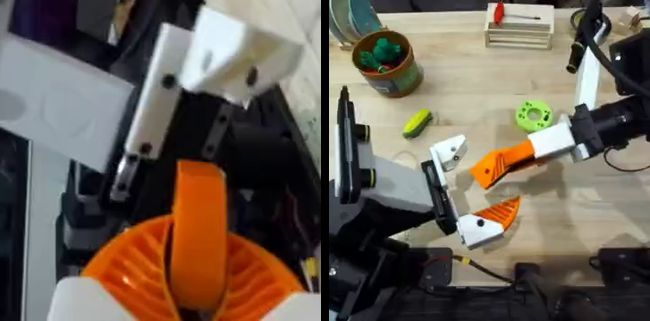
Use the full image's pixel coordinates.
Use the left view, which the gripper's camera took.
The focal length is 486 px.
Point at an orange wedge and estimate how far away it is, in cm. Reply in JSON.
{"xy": [199, 234], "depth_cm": 17.5}
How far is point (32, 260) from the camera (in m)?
3.21
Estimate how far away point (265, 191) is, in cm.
47.7
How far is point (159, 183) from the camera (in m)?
0.29
